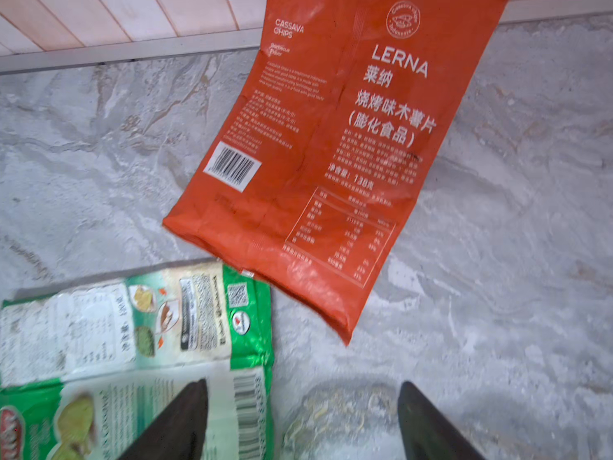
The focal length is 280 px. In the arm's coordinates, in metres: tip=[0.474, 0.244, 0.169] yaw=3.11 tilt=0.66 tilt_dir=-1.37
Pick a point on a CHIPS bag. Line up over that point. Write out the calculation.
CHIPS bag: pixel (297, 201)
Spot straight below the gripper: (333, 335)
Gap right in the picture ≈ -0.030 m
Gap up in the picture ≈ 0.105 m
Picture right, in the arm's axes = (cos(yaw), sin(yaw)) = (cos(3.11), sin(3.11)) = (-1.000, 0.032)
Picture up, in the arm's axes = (-sin(yaw), cos(yaw)) = (-0.032, -1.000)
Move = gap right × picture right + gap up × picture up = -0.030 × (-1.000, 0.032) + 0.105 × (-0.032, -1.000) = (0.027, -0.106) m
Goal = tip + move = (0.474, 0.244) + (0.027, -0.106) = (0.501, 0.138) m
Length of the move = √(0.027² + (-0.106)²) = 0.109 m
Lined up before the move (within 0.02 m)? 0.109 ≥ 0.02, so no
